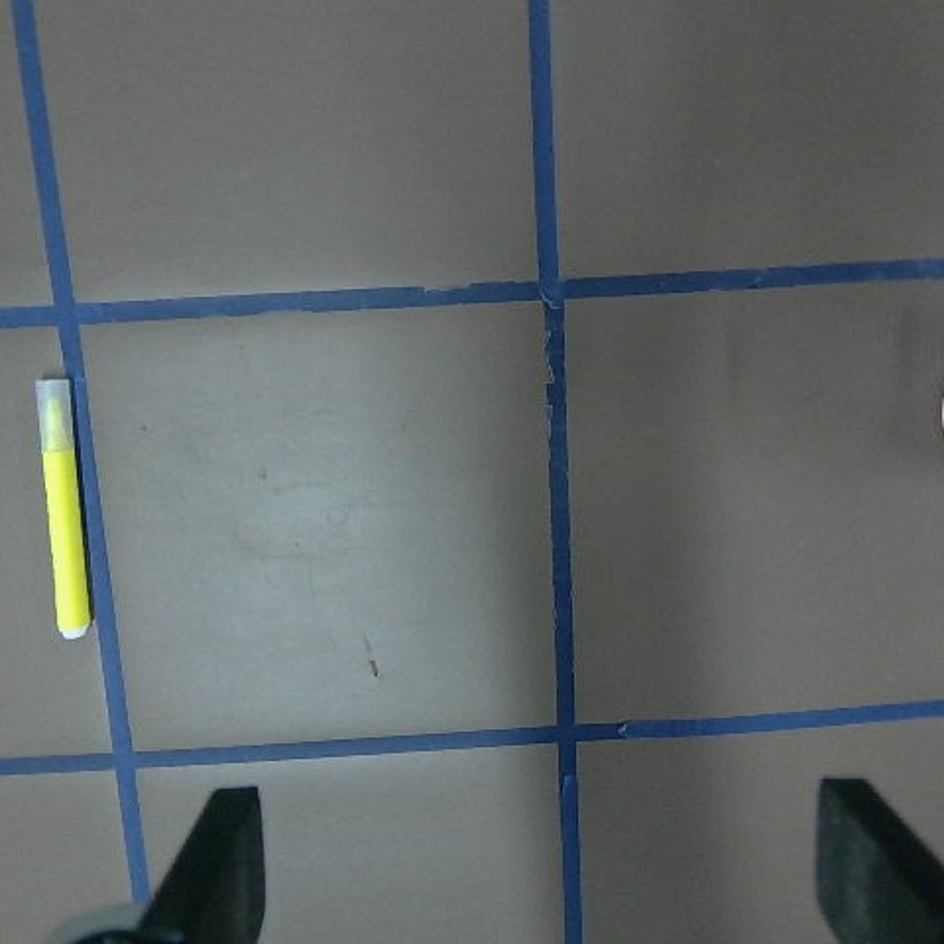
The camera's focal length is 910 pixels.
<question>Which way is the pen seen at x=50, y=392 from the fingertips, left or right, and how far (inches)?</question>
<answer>Roughly 9 inches to the left.</answer>
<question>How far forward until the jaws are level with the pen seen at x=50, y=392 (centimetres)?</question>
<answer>It's 30 centimetres.</answer>
